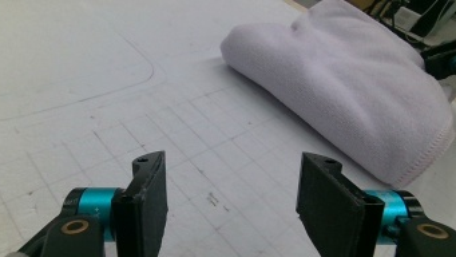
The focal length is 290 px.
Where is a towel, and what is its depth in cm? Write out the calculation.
Location: (337, 67)
Edge pixels: (280, 25), (444, 150)
Span in pixels = √((444 − 280)² + (150 − 25)²) = 206 px
Actual span ≈ 16.9 cm
Distance = focal length × actual span / span in pixels = 290 × 16.9 / 206 = 23.8 cm
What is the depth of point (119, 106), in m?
0.206
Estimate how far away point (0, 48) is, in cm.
21.6
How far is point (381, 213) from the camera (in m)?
0.070
